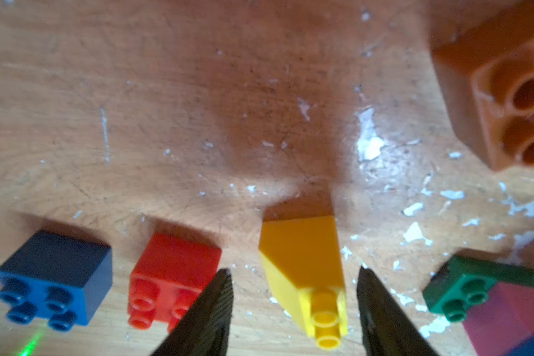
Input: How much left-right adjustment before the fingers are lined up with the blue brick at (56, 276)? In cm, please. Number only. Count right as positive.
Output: -9.8
